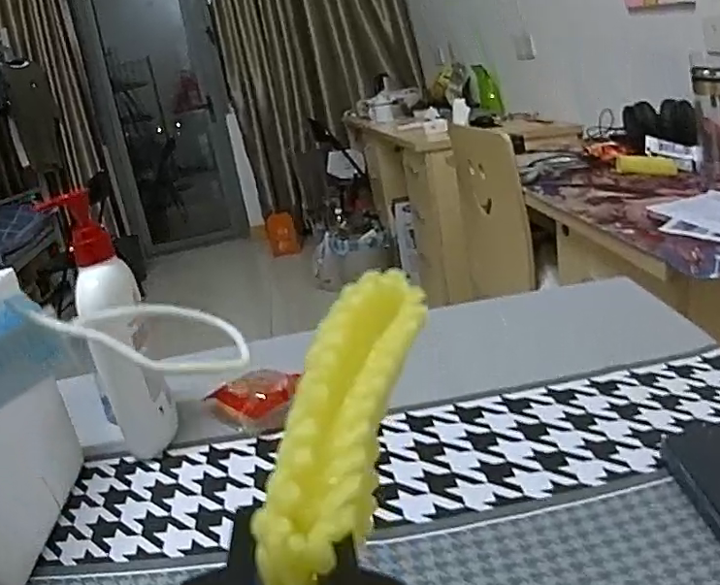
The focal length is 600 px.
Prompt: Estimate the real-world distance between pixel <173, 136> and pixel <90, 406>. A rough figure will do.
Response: 12 ft

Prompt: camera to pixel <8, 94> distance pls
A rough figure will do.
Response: 9 ft

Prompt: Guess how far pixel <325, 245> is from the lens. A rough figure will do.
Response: 9 ft

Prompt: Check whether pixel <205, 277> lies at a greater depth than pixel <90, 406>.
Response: Yes

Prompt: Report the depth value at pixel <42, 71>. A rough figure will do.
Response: 11 ft

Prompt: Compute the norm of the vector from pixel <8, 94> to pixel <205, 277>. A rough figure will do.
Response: 5 ft

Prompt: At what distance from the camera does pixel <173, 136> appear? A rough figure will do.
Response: 12 ft

